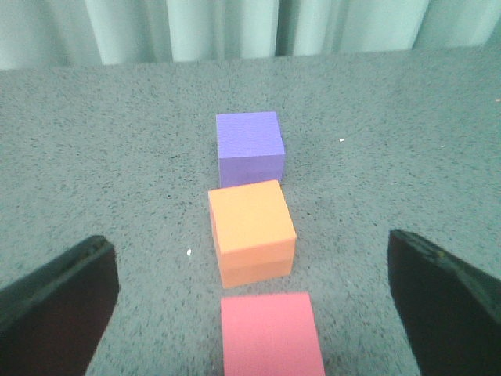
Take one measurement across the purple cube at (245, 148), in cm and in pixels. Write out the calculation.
Actual span ≈ 5.9 cm
Edges: (218, 151), (283, 146)
Span in the image = sqrt((283 - 218)^2 + (151 - 146)^2) = 65 px
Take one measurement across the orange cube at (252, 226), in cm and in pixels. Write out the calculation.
Actual span ≈ 8.0 cm
Edges: (244, 185), (263, 279)
Span in the image = sqrt((263 - 244)^2 + (279 - 185)^2) = 96 px
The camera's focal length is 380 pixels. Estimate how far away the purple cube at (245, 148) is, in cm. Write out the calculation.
Distance from the camera = focal length * actual span / span in the image = 380 * 5.9 / 65 = 34.5 cm
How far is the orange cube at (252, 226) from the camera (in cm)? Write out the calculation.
Distance from the camera = focal length * actual span / span in the image = 380 * 8.0 / 96 = 31.7 cm
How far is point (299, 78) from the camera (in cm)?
52.3
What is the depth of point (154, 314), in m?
0.31
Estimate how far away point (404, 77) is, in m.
0.53
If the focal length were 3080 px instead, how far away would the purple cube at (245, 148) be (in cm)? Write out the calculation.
Distance from the camera = focal length * actual span / span in the image = 3080 * 5.9 / 65 = 279.6 cm
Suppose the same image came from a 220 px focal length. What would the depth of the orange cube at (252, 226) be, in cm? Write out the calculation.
Distance from the camera = focal length * actual span / span in the image = 220 * 8.0 / 96 = 18.3 cm
